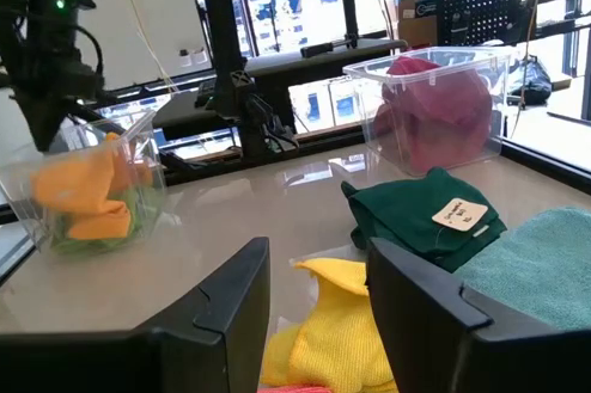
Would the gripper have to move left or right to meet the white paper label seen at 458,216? That's right.
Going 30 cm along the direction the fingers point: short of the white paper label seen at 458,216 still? no
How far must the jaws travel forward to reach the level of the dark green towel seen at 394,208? Still 25.9 cm.
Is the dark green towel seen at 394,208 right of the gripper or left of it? Looks like right.
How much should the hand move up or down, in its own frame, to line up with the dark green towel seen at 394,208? Shift 10.0 cm down.
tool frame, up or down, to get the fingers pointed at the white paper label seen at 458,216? Shift down.
